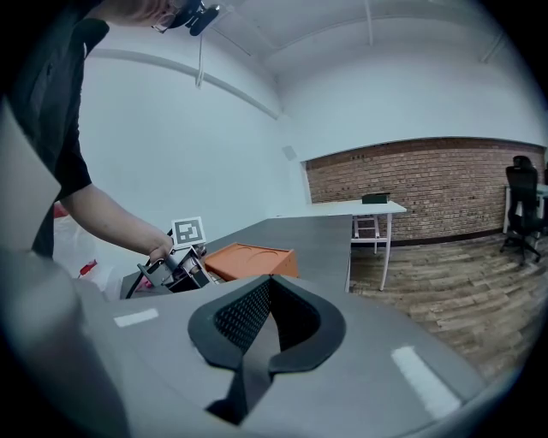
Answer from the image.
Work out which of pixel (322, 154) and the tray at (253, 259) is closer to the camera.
The tray at (253, 259) is nearer the lens.
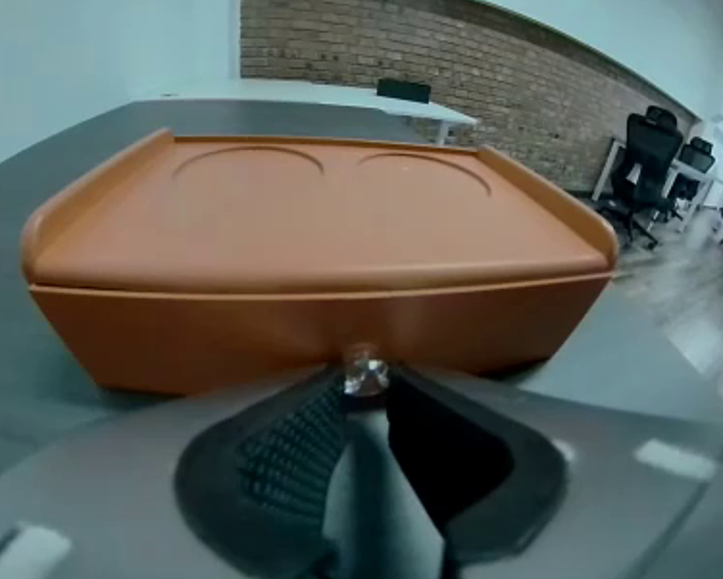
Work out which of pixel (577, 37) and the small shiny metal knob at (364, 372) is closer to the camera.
The small shiny metal knob at (364, 372) is nearer the lens.
